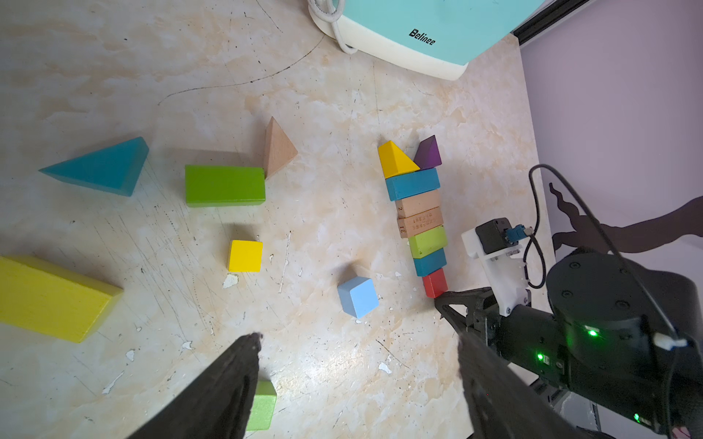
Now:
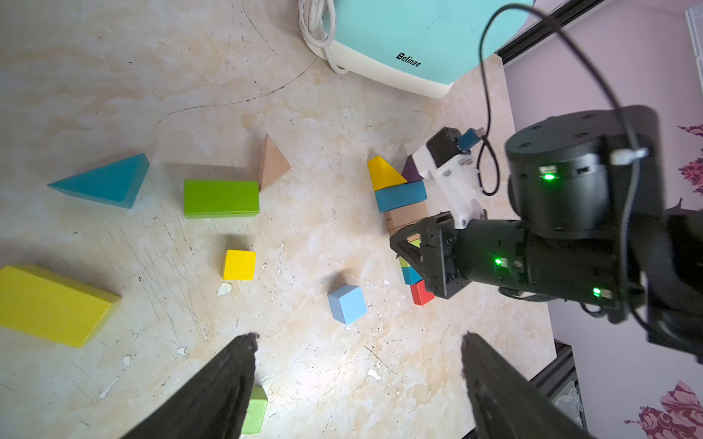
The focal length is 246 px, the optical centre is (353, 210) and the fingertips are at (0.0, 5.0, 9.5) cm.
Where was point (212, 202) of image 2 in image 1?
[216, 190]
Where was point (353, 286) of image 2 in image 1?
[364, 278]
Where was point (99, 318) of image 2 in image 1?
[99, 311]
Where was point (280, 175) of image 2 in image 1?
[286, 162]
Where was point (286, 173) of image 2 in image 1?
[293, 160]
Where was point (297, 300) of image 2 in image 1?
[306, 292]
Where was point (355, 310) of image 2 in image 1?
[366, 304]
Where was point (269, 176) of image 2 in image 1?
[275, 162]
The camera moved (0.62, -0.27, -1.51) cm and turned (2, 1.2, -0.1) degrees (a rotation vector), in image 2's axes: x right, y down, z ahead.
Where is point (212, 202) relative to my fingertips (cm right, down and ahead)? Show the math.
In image 1: (216, 190)
Lens distortion: small
Corrected for the turn = (216, 190) rotated by (-2, -1.2, 0.1) degrees = (210, 198)
Disparity in y = 198 - 202 = -4 px, too small to triangulate
Depth by eye ≈ 21.5 cm
Right of the camera = (x - centre x) · depth / focal length = (212 - 353) · 21.5 / 246 = -12.3 cm
Down from the camera = (y - centre y) · depth / focal length = (202 - 210) · 21.5 / 246 = -0.7 cm
From the fingertips = (right, down, depth) - fingertips = (-12.3, -0.7, 21.5) - (0.0, 5.0, 9.5) = (-12.3, -5.7, 12.0) cm
If I closed now, would that point be between the fingertips? no
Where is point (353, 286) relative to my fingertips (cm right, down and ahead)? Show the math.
In image 1: (364, 278)
Lens distortion: small
Corrected for the turn = (364, 278) rotated by (-2, -1.2, 0.1) degrees = (359, 287)
Disparity in x = 359 - 353 = 6 px, too small to triangulate
Depth by eye ≈ 29.1 cm
Right of the camera ≈ -0.1 cm
Down from the camera ≈ 8.4 cm
From the fingertips = (right, down, depth) - fingertips = (-0.1, 8.4, 29.1) - (0.0, 5.0, 9.5) = (-0.1, 3.4, 19.6) cm
If I closed now, would that point be between the fingertips? no
